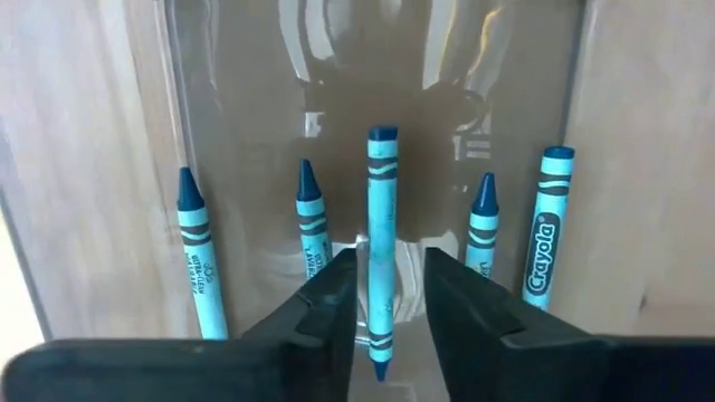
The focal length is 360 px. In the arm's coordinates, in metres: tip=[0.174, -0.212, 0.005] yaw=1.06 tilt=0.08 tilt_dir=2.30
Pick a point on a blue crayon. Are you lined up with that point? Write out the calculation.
Blue crayon: pixel (380, 239)
Going straight down, the gripper lands at: (392, 263)
Gap right in the image ≈ -0.004 m
Gap up in the image ≈ 0.008 m
Image right, in the arm's axes = (cos(yaw), sin(yaw)) = (cos(1.06), sin(1.06)) = (0.489, 0.872)
Image up, in the arm's axes = (-sin(yaw), cos(yaw)) = (-0.872, 0.489)
Move = gap right × image right + gap up × image up = -0.004 × (0.489, 0.872) + 0.008 × (-0.872, 0.489) = (-0.009, 0.000) m
New position = tip + move = (0.174, -0.212) + (-0.009, 0.000) = (0.165, -0.212) m
Distance to move = √((-0.009)² + 0.000²) = 0.009 m
Lined up (within 0.02 m)? 0.009 < 0.02, so yes
